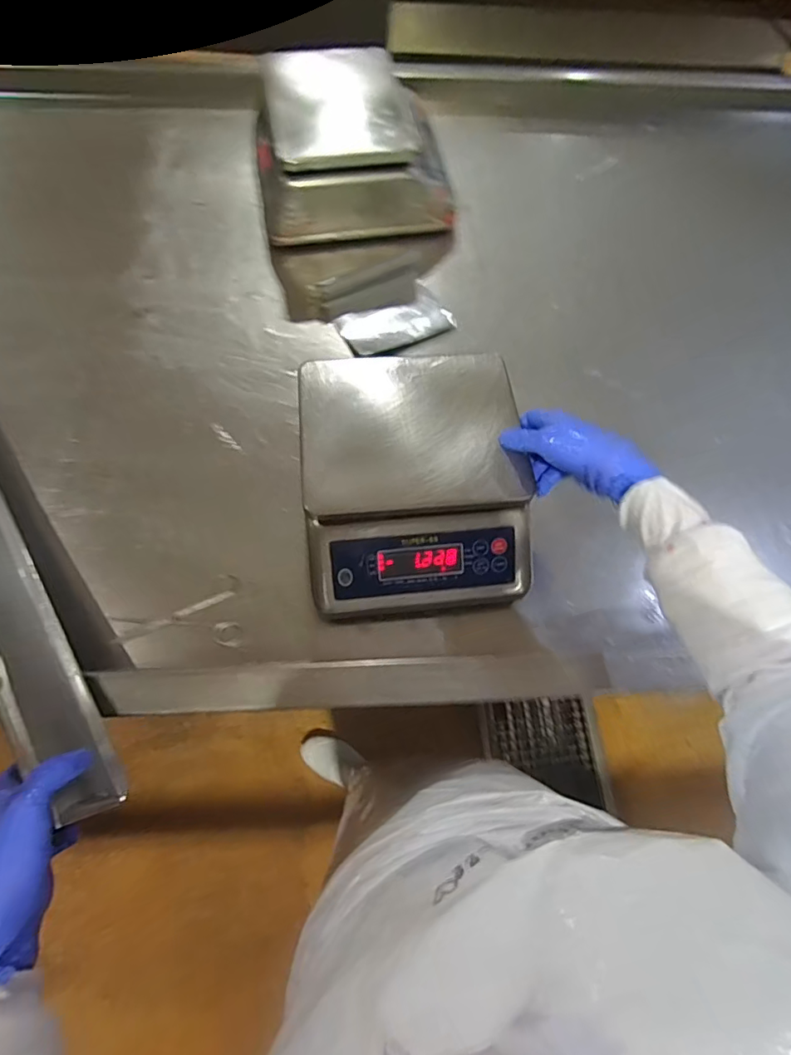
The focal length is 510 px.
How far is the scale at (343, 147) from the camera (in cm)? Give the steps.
Endpoints: (256, 160), (443, 160)
Physical size ≈ 28.5 cm
Size in pixels = 443 - 256 = 187 px
Distance = focal length * physical size / size in pixels = 510 * 28.5 / 187 = 77.7 cm
